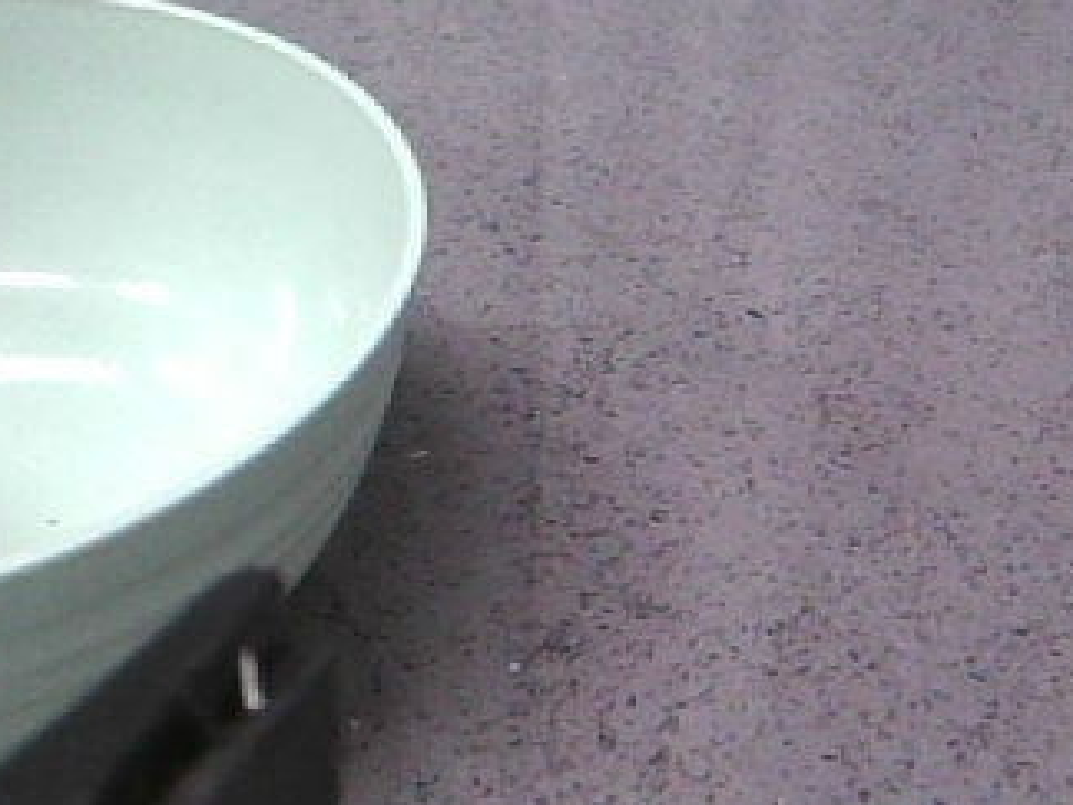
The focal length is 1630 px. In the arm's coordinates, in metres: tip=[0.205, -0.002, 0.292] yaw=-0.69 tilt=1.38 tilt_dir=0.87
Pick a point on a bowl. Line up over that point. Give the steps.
Bowl: pixel (24, 279)
Spot straight below the gripper: below the image
Gap right in the image ≈ -0.159 m
Gap up in the image ≈ 0.251 m
Image right, in the arm's axes = (cos(yaw), sin(yaw)) = (cos(-0.69), sin(-0.69)) = (0.771, -0.637)
Image up, in the arm's axes = (-sin(yaw), cos(yaw)) = (0.637, 0.771)
Move = gap right · image right + gap up · image up = -0.159 · (0.771, -0.637) + 0.251 · (0.637, 0.771) = (0.037, 0.295) m
New position = tip + move = (0.205, -0.002) + (0.037, 0.295) = (0.242, 0.293) m
Length of the move = √(0.037² + 0.295²) = 0.297 m
Lined up before the move (within 0.02 m)? 0.297 ≥ 0.02, so no
